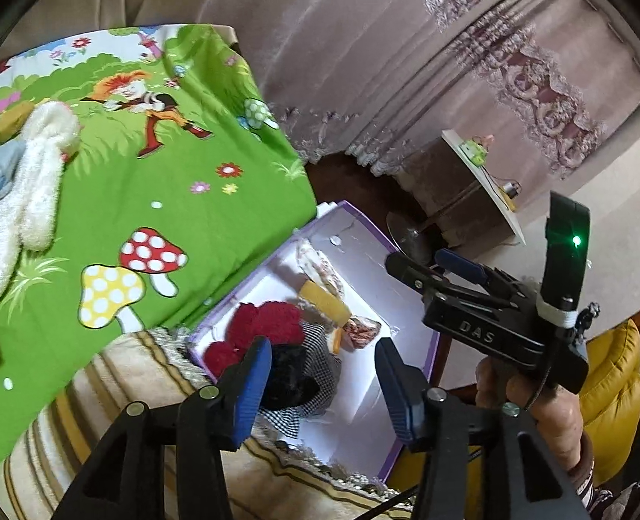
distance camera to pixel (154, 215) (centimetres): 22
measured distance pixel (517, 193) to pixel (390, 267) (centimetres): 165
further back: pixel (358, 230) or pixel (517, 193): pixel (517, 193)
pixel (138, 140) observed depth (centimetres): 25
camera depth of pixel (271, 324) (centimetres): 29
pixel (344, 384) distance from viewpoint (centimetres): 36
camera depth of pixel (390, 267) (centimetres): 19
